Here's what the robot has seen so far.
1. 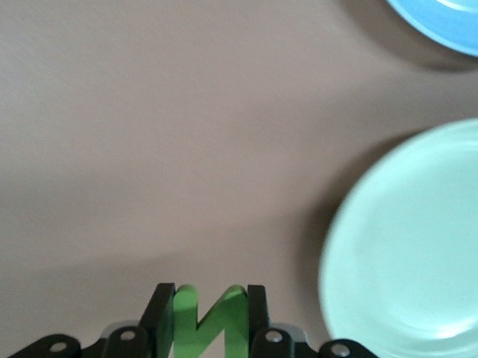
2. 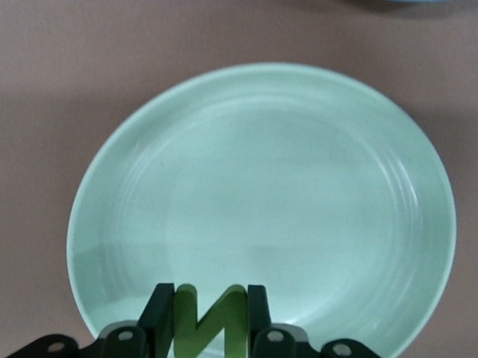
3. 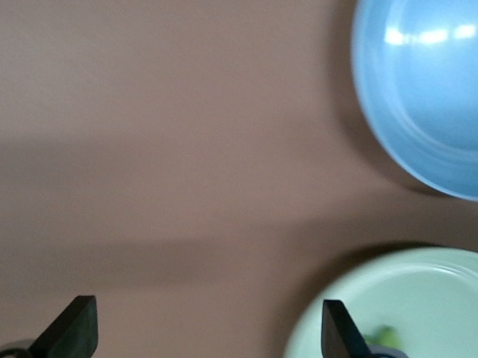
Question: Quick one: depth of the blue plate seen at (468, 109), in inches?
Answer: Around 9.9 in.

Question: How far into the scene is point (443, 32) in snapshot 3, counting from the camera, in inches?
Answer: It's roughly 9.4 in from the lens.

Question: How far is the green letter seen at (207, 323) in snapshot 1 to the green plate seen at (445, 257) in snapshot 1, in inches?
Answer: roughly 7.7 in

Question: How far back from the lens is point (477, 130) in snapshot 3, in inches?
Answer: Somewhere near 10.0 in.

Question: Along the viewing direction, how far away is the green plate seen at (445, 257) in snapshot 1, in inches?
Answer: Estimated at 10.6 in.

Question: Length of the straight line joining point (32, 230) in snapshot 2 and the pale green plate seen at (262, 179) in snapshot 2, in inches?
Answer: Approximately 5.1 in.

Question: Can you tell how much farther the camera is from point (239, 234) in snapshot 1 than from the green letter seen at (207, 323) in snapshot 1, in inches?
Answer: By about 4.2 in.

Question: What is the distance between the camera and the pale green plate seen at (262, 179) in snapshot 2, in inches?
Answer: Estimated at 8.0 in.

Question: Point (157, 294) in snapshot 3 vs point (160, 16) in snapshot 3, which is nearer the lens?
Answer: Pretty sure it's point (160, 16) in snapshot 3.

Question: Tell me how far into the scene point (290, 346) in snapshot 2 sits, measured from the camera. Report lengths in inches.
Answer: It's about 4.5 in away.

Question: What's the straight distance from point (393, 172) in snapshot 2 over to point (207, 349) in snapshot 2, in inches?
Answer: Roughly 5.6 in.

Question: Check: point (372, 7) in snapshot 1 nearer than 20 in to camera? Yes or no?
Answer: yes

